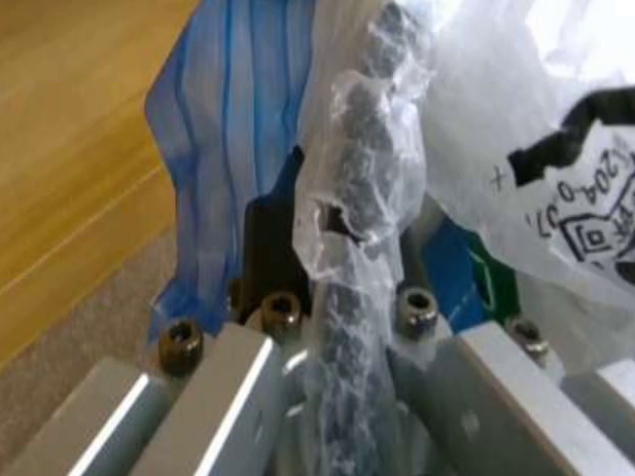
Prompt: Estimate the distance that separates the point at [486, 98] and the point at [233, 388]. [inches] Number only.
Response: 3.7

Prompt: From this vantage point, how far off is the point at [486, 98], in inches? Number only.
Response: 5.5

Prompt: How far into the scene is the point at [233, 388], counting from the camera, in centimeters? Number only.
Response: 8.5

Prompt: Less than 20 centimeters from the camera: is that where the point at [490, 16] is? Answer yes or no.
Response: Yes.

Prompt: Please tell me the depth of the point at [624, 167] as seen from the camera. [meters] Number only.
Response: 0.136

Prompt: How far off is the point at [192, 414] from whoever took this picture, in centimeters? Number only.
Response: 7.9

